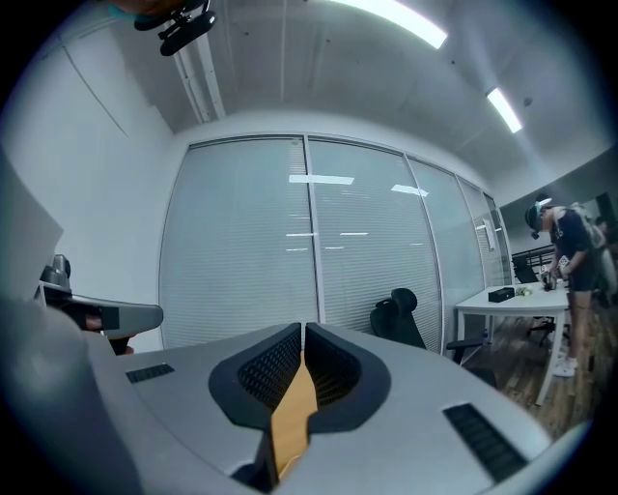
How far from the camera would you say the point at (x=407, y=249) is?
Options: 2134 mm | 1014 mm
1014 mm

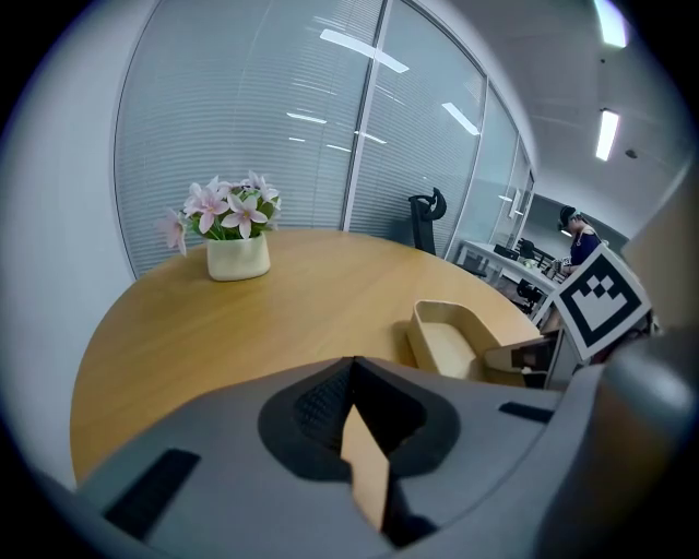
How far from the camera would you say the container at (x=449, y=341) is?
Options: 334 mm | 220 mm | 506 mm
220 mm

